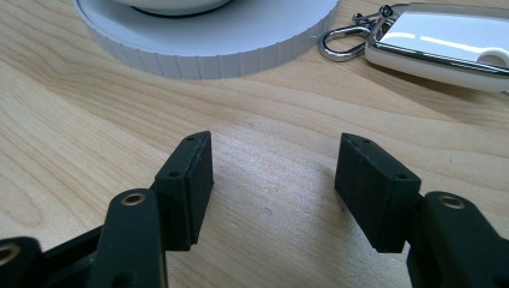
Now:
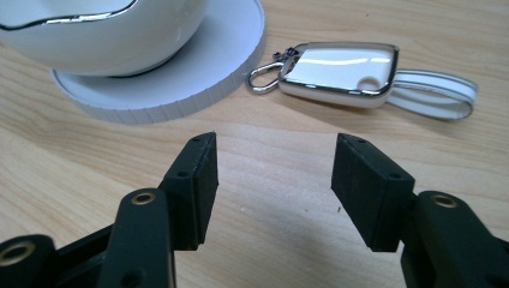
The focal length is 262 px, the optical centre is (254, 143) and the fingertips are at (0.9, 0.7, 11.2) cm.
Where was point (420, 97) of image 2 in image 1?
out of view
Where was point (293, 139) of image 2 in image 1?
[382, 121]
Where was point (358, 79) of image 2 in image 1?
[479, 54]
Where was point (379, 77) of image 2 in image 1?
[508, 54]
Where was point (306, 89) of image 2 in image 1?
[406, 59]
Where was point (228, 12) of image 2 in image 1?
out of view
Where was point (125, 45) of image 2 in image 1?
out of view
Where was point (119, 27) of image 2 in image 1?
out of view
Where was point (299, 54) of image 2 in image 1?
[395, 16]
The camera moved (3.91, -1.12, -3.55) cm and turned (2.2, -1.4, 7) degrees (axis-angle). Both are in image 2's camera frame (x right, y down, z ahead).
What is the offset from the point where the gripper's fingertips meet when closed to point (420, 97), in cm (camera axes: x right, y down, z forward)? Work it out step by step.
Same point in image 1: out of view, so can't triangulate
Estimated depth ≈ 15.5 cm
Right of the camera ≈ 10.0 cm
Down from the camera ≈ -2.8 cm
From the fingertips = (right, down, depth) − fingertips = (10.0, -2.8, 15.5) − (0.9, 0.7, 11.2) = (9.1, -3.5, 4.3) cm
Between the fingers? no
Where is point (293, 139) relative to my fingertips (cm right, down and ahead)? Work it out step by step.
Same point in image 1: (382, 121)
Lens distortion: small
Corrected for the turn = (382, 121) rotated by (-2.2, 1.4, -7) degrees = (386, 115)
Shift in x = 386 − 293 = 93 px
Pixels from centre = 386 − 254 = 132 px
Depth = (focal length × move right − pixels from centre × move ahead) / shift = (262 × 3.91 − 132 × (-3.55)) / 93 = (1024.42 − (-468.6)) / 93 = 1493.02 / 93 = 16.1 cm
Right of the camera = (x − centre x) × depth / focal length = (293 − 254) × 16.1 / 262 = 2.4 cm
Down from the camera = (y − centre y) × depth / focal length = (139 − 143) × 16.1 / 262 = -0.2 cm
From the fingertips = (right, down, depth) − fingertips = (2.4, -0.2, 16.1) − (0.9, 0.7, 11.2) = (1.5, -0.9, 4.9) cm
Between the fingers? no
